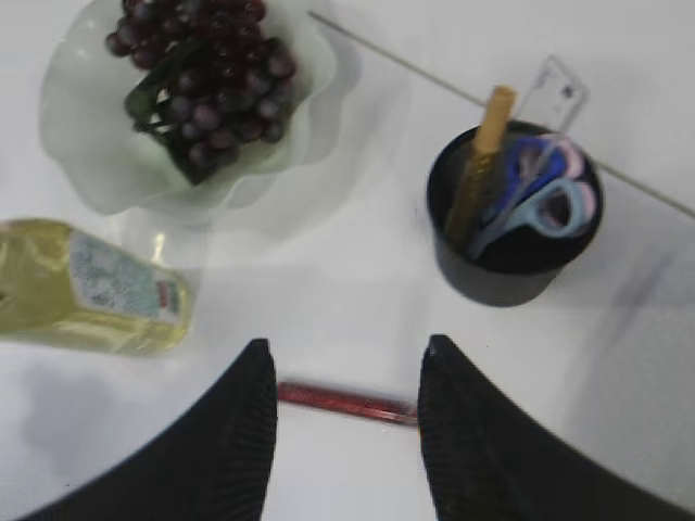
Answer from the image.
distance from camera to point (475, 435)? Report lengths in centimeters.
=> 7.9
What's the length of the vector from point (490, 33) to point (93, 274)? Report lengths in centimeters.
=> 32.4
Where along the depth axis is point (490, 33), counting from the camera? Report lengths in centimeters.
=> 40.9
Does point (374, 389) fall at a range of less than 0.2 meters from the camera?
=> no
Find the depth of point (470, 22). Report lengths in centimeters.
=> 41.5
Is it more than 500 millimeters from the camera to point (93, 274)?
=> no
